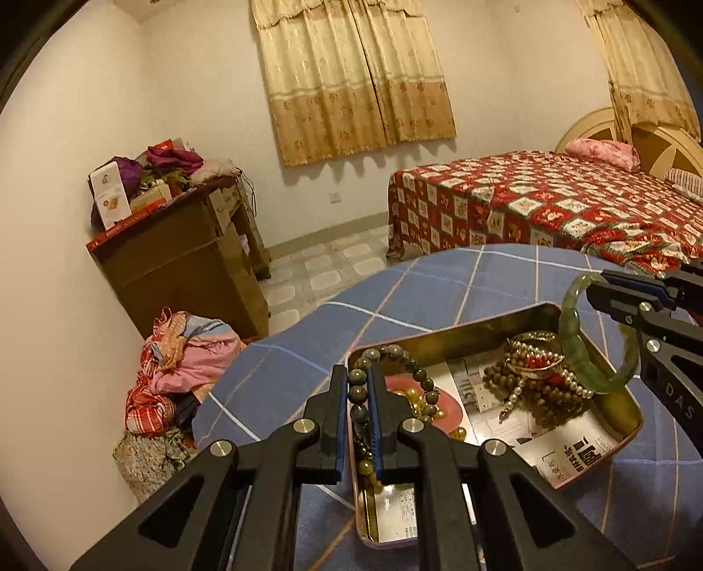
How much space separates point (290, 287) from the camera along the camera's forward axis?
5.706 feet

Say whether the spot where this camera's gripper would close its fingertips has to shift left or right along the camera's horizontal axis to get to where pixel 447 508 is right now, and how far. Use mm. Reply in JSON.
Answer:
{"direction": "right", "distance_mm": 20}

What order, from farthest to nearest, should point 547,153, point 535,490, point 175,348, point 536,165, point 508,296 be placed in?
point 547,153 → point 536,165 → point 175,348 → point 508,296 → point 535,490

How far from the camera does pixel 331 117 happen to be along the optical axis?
66.27 inches

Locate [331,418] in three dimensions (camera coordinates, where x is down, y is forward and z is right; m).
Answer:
(0.038, 0.083, -0.008)

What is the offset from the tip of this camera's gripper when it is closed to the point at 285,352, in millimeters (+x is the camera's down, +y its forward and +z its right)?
(19, 154, -74)

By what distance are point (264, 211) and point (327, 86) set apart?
1.138m

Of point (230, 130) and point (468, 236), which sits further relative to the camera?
point (230, 130)

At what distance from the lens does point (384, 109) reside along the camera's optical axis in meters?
1.739

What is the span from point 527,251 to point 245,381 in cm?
43.0

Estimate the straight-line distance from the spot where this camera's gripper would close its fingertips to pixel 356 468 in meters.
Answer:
0.063

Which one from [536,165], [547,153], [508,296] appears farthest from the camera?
[547,153]

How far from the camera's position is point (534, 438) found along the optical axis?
0.152 meters

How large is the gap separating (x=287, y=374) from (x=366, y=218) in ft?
7.131

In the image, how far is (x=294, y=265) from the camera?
2.022 metres

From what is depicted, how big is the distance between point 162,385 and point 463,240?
47.33 inches

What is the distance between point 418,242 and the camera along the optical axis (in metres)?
1.336

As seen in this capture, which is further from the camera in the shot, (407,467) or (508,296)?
(508,296)

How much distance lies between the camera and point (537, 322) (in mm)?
217

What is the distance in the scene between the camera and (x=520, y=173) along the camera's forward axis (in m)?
0.883

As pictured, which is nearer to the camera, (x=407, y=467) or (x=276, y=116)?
(x=407, y=467)

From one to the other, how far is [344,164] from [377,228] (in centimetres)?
62.8

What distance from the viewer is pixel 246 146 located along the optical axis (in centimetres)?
168.8

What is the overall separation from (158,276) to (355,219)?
170.5cm

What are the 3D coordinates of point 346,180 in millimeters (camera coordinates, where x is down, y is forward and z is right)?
(-1003, 2066, -63)

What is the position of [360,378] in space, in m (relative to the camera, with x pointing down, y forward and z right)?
(0.035, 0.121, 0.003)

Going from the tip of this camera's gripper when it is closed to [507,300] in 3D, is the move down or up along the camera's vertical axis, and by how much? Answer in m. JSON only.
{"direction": "up", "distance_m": 0.037}
